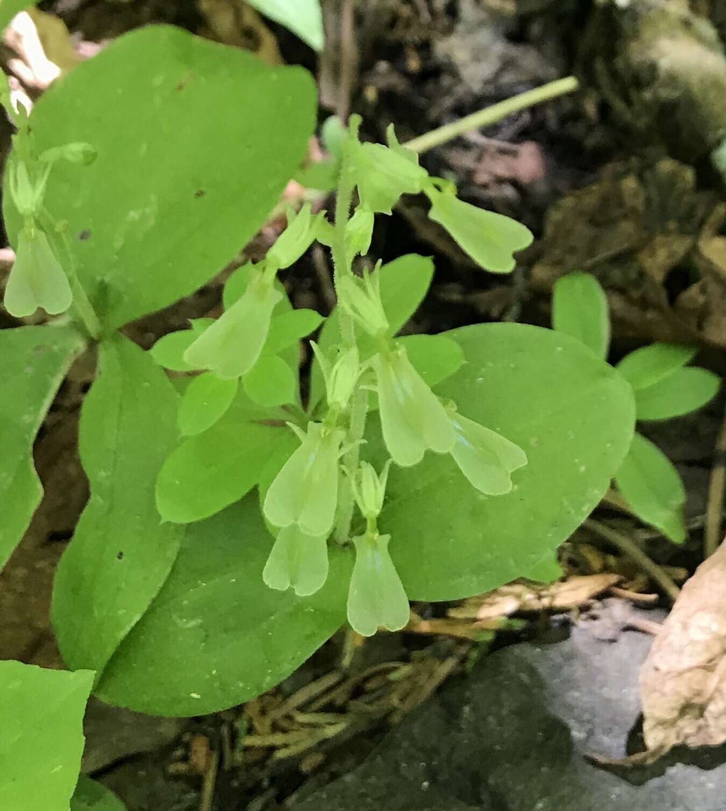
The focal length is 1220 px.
**Question:** More than 20 centimetres between the camera and the broadlipped twayblade plant at 397,390?
**Answer:** No

**Question:** Could you estimate how far the green flower at 410,410 is from the camera?
**Answer:** Looks like 10 centimetres.

**Question:** Is the gap between the camera and the surface at 130,356 smaller than 9 centimetres?
**Answer:** No

**Question:** Straight-line distance, the surface at 475,644 to the broadlipped twayblade plant at 397,390?
**Answer:** About 5 centimetres, straight-line.

